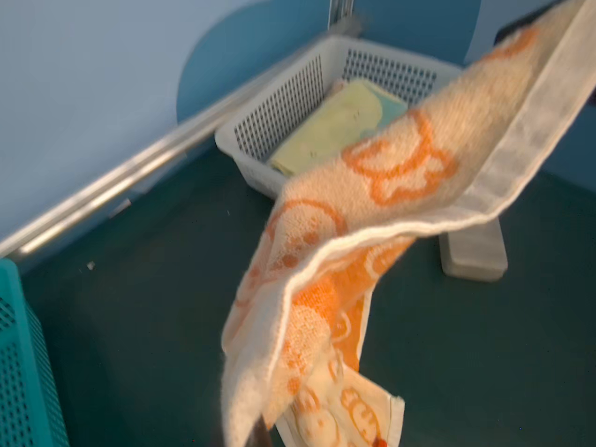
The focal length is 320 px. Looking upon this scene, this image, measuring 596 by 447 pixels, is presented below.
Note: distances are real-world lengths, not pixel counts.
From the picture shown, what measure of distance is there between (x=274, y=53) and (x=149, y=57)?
274 millimetres

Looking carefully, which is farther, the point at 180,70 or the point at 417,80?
the point at 417,80

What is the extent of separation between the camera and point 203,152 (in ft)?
1.929

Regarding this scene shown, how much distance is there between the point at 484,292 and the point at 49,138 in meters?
0.619

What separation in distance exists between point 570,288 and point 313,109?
463 millimetres

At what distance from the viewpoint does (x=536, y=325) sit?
45.1cm

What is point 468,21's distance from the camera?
605mm

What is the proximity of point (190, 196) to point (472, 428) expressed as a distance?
47.4 cm

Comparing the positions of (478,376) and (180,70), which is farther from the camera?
(180,70)

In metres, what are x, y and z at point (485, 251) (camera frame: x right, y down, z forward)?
(0.234, 0.035, 0.467)

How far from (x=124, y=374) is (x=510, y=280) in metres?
0.522

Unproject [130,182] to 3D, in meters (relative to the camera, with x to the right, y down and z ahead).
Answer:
(-0.270, -0.061, 0.464)

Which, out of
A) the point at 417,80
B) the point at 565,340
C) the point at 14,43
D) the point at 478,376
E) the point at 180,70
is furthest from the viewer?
the point at 417,80

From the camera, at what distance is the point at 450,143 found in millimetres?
139

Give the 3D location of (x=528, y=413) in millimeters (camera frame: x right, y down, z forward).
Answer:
(243, 194, 392)

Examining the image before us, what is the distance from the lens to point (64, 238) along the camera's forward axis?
0.460 meters

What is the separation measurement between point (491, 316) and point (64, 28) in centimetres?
62.5

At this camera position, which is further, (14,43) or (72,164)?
(72,164)

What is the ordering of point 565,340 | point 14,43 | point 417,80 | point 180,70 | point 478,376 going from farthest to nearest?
point 417,80 → point 180,70 → point 565,340 → point 478,376 → point 14,43

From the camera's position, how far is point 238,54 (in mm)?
571

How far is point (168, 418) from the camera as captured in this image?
13.38 inches

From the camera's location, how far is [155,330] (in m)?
0.394

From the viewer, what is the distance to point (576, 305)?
0.471m
